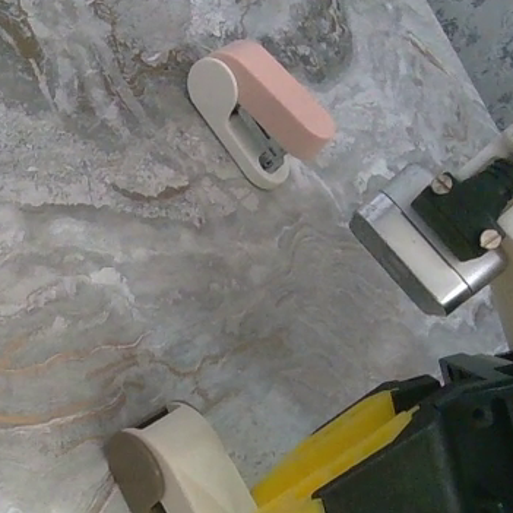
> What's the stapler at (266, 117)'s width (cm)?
From the image, the width of the stapler at (266, 117) is estimated at 4.1 centimeters.
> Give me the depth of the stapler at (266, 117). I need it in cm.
Measured from the camera, the stapler at (266, 117) is 25.2 centimeters away.
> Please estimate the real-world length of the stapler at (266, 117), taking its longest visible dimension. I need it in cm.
The object referred to as the stapler at (266, 117) is roughly 5.8 centimeters long.
